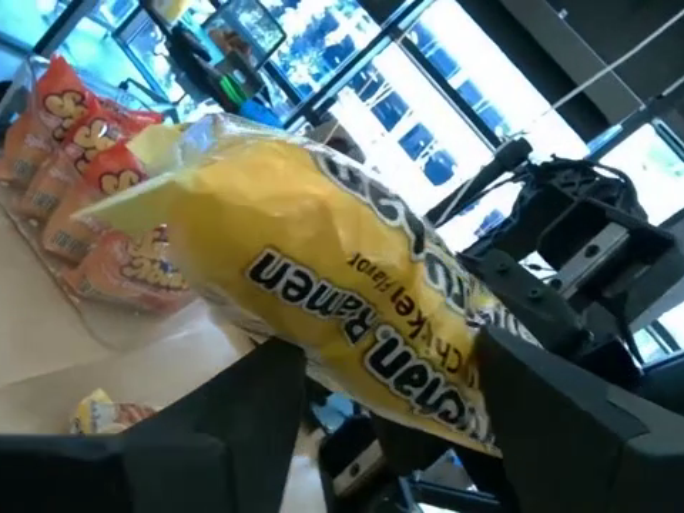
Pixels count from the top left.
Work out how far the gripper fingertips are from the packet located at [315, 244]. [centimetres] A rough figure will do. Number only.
4
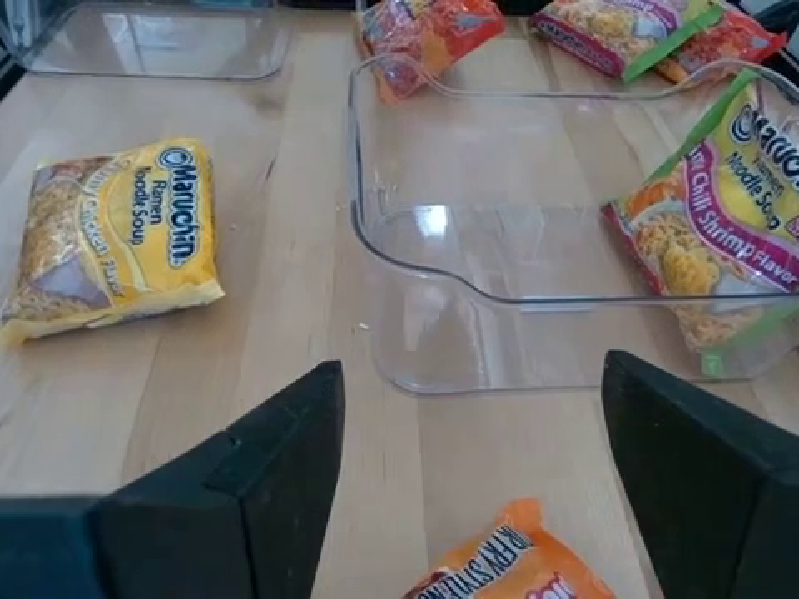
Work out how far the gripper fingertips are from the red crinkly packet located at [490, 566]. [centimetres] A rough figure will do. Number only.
12
